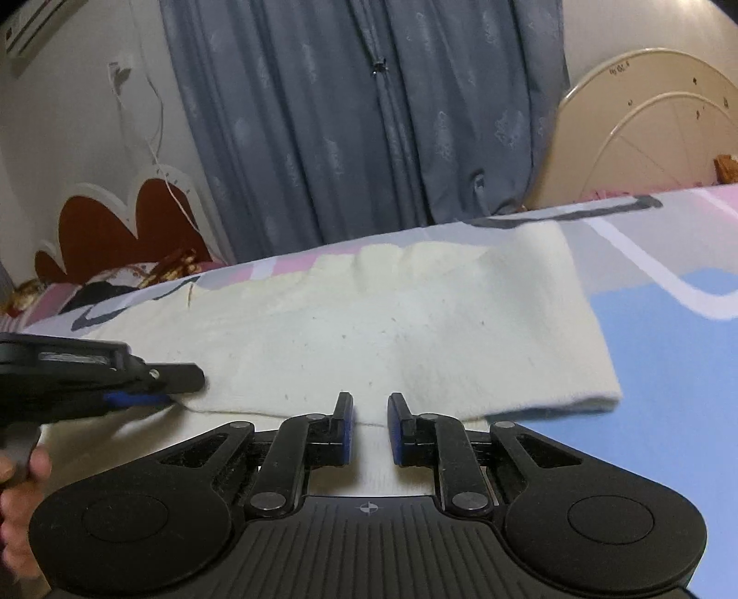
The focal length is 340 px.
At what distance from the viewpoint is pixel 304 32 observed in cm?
76.8

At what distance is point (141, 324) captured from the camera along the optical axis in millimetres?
292

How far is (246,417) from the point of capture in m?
0.164

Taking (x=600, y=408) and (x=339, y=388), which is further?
(x=339, y=388)

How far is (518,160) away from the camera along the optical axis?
0.896m

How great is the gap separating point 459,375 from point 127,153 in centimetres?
153.1

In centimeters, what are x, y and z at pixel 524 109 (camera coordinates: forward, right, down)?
(82.6, 47.5, -64.3)

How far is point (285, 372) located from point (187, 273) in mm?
1144

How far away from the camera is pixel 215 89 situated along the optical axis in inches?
32.94

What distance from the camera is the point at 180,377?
6.70 inches

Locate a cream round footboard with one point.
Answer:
(646,138)

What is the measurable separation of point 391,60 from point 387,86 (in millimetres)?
90

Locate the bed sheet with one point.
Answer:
(668,332)

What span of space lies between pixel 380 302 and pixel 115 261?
1546 mm

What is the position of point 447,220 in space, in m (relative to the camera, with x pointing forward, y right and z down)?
(1.034, 0.249, -0.313)

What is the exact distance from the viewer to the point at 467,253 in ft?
0.808

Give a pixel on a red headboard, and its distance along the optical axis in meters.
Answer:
[115,226], 1.149 meters

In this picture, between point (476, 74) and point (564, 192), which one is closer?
point (476, 74)

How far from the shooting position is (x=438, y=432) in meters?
0.087

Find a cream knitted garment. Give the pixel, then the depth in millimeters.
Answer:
[378,322], 206 millimeters

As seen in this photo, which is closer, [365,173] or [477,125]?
[477,125]
